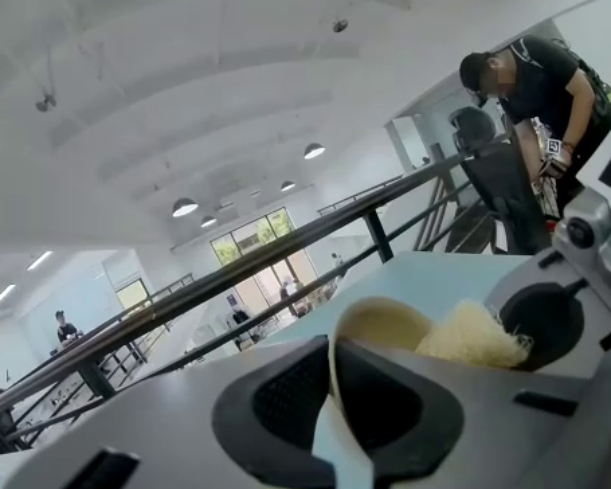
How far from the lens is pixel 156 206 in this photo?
4.867 metres

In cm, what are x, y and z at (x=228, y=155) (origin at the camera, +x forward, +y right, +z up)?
(491.9, -202.7, 230.4)

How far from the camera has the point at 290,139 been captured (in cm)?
564.3

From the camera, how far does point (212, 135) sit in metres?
3.958

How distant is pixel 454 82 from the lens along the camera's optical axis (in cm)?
270.0

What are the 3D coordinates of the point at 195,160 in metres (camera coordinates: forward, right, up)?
(4.393, -2.664, 1.974)

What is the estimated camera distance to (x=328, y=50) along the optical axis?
2918 millimetres

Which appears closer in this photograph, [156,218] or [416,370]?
[416,370]

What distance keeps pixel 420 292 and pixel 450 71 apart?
13.986 feet

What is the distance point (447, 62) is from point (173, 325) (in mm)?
7810

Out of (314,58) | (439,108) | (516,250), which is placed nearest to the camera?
(516,250)

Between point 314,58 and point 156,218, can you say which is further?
point 156,218

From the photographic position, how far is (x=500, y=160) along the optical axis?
572 millimetres

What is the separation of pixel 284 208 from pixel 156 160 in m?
4.179

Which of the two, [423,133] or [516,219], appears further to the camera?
[423,133]

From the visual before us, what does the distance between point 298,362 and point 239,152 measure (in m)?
5.848

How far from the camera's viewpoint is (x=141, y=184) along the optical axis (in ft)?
12.857

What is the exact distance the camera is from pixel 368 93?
3.778 m

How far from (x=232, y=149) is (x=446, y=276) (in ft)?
17.960

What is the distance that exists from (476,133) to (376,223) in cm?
61.8

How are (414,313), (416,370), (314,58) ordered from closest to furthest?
(416,370) → (414,313) → (314,58)

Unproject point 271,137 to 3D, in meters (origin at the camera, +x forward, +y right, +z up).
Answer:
(5.148, -0.960, 2.906)

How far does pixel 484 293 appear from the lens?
0.351m
